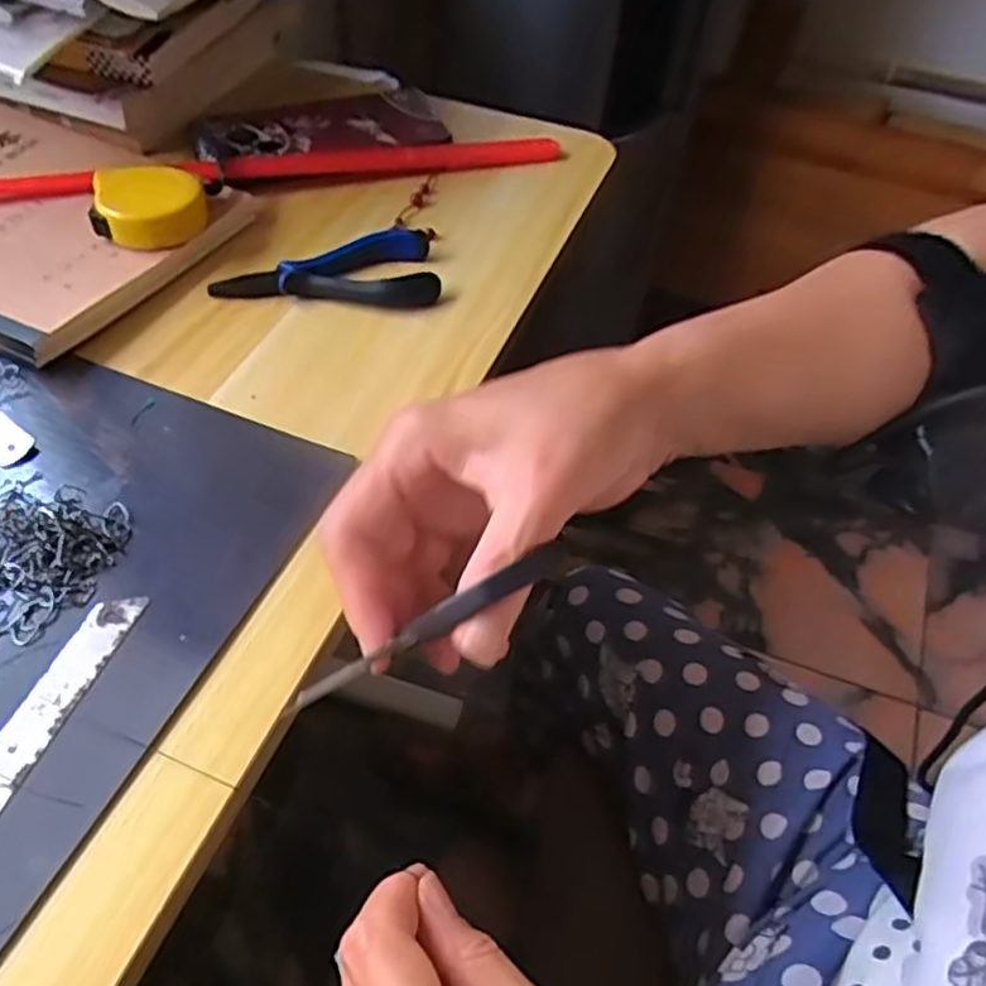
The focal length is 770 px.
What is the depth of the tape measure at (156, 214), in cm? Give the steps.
Edges: (90, 208), (208, 208)
True span across the view ~ 6.5 cm
Span in the image = 208 - 90 = 118 px
Depth = focal length * true span / span in the image = 770 * 6.5 / 118 = 42.4 cm
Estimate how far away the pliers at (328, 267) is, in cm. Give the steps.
Edges: (208, 285), (441, 284)
True span across the view ~ 12.8 cm
Span in the image = sqrt((441 - 208)**2 + (285 - 284)**2) = 233 px
Depth = focal length * true span / span in the image = 770 * 12.8 / 233 = 42.3 cm
